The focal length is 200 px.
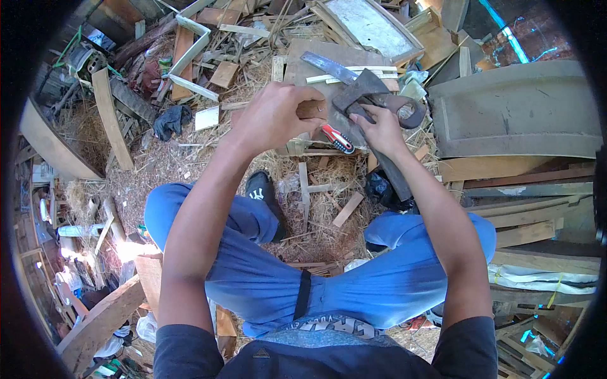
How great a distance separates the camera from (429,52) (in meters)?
0.59

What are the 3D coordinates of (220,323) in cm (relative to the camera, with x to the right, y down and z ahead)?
(-44.0, 62.8, 72.1)

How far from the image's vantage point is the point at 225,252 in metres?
0.34

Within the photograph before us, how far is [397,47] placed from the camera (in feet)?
1.48

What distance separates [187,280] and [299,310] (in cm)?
24.5

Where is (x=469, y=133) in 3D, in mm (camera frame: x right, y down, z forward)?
(635, -246, 558)

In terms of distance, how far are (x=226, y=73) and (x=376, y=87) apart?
24.89 inches

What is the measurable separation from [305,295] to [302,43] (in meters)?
0.62

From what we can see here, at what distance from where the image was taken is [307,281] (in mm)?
419

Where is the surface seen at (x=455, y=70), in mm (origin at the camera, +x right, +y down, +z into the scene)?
(641, -554, 545)

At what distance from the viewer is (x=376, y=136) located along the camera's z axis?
0.35m

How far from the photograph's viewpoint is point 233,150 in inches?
8.81

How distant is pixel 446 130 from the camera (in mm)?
665

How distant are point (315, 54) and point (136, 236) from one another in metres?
1.15

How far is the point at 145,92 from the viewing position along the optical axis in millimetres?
669

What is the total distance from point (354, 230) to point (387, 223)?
0.19 metres

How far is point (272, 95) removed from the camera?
215 mm

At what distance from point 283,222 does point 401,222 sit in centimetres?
42.3
